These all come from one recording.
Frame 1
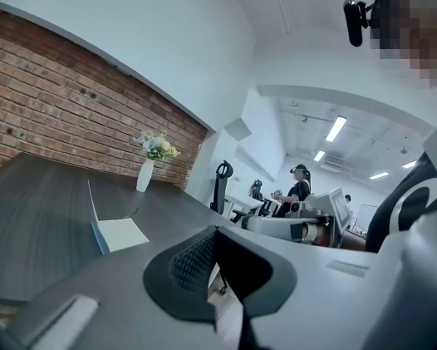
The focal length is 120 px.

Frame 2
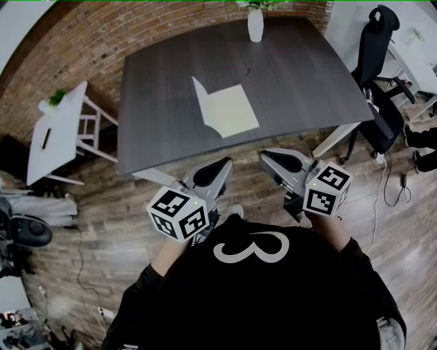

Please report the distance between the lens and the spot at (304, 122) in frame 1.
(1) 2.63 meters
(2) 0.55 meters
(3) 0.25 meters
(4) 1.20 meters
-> (1)
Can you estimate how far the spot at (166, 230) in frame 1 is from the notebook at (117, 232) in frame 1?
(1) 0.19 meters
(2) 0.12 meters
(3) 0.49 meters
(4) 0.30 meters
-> (1)
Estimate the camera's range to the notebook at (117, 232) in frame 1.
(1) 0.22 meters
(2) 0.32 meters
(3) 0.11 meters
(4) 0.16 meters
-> (2)
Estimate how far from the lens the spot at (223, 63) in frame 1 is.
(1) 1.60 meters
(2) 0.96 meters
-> (2)
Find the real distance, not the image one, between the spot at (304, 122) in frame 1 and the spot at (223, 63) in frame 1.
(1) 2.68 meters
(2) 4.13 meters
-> (1)
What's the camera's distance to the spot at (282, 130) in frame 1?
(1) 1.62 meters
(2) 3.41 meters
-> (2)
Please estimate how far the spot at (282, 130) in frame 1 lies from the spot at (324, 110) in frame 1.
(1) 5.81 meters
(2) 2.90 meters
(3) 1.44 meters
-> (3)
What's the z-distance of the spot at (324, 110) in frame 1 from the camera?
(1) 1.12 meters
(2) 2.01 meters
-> (2)
